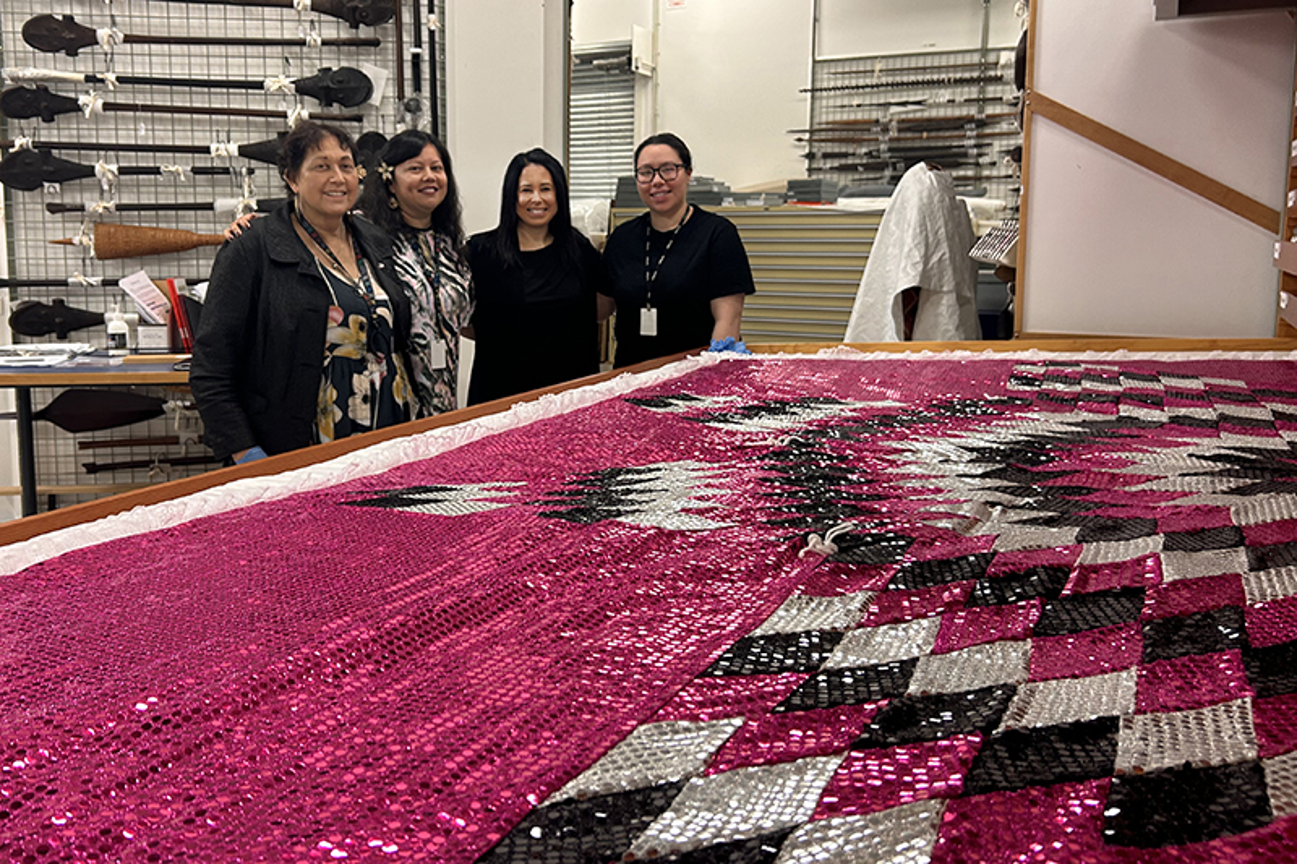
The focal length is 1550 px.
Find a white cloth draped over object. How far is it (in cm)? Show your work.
Pixel: (921, 265)
Endpoints: (902, 339), (937, 171)
Size in the image = √((937 − 902)² + (339 − 171)²) = 172 px
Physical size ≈ 54.9 cm
Depth = focal length × physical size / size in the image = 1550 × 54.9 / 172 = 494.7 cm
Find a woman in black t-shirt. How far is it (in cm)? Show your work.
Pixel: (534, 286)
Endpoints: (527, 389), (540, 149)
Size in the image = √((540 − 527)² + (389 − 149)²) = 240 px
Physical size ≈ 60.4 cm
Depth = focal length × physical size / size in the image = 1550 × 60.4 / 240 = 390.1 cm
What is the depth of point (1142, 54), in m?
4.282
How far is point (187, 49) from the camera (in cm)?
523.8
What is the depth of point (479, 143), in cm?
522.0
